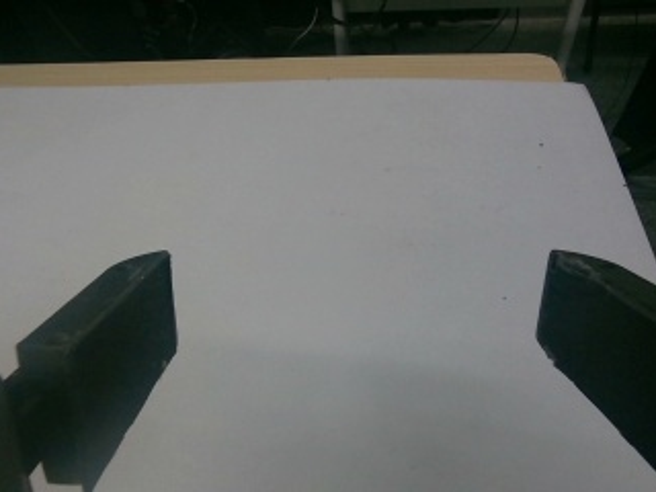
> Need to know the nearer one: the point at (449, 58) or the point at (136, 33).
a) the point at (136, 33)
b) the point at (449, 58)
b) the point at (449, 58)
> Camera-wise, the point at (89, 419) or the point at (509, 331), which is closer?
a) the point at (509, 331)
b) the point at (89, 419)
b) the point at (89, 419)
> What's nearer the camera in this picture, the point at (179, 160) or the point at (411, 212)?
a) the point at (411, 212)
b) the point at (179, 160)
a) the point at (411, 212)
> Work out how far the point at (652, 263) is from the camera's viewpoint.
a) 0.221 meters
b) 0.138 meters
a) 0.221 meters
> Quick check: how far is the point at (509, 331) from the point at (411, 212)?
a) 0.191 meters
b) 0.089 meters
c) 0.131 meters
b) 0.089 meters
> What's the spatial distance between the point at (179, 160) and the point at (449, 58)?
a) 0.067 meters
b) 0.136 meters
c) 0.276 meters
c) 0.276 meters
